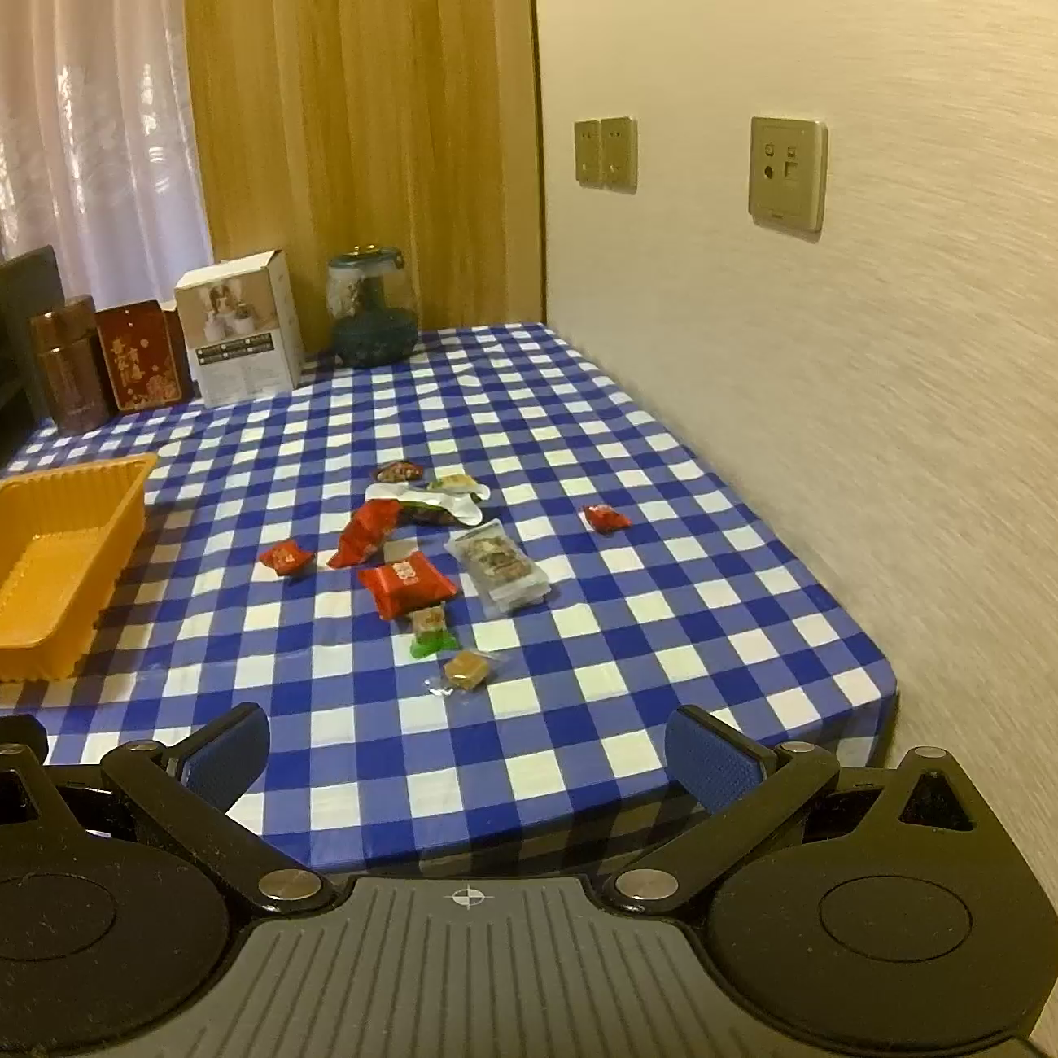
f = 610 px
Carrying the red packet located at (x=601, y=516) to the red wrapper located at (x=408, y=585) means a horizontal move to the left in the frame.
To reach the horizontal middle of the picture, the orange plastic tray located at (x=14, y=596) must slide right.
